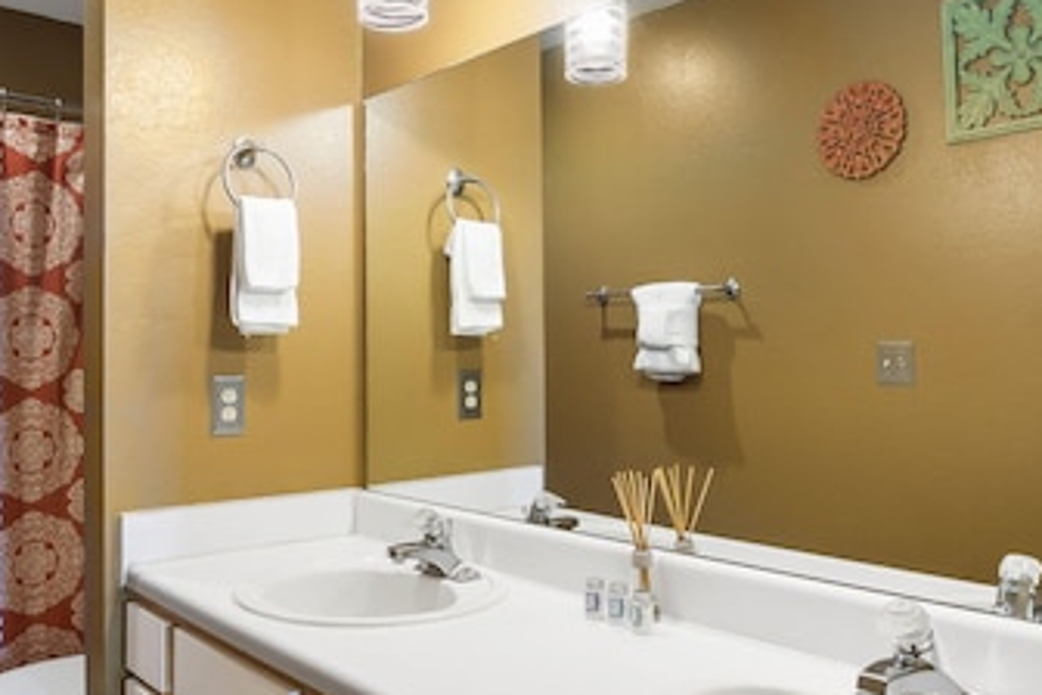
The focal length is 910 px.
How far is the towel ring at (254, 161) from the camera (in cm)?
196.9
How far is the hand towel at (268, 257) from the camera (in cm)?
187.9
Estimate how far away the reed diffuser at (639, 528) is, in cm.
155.0
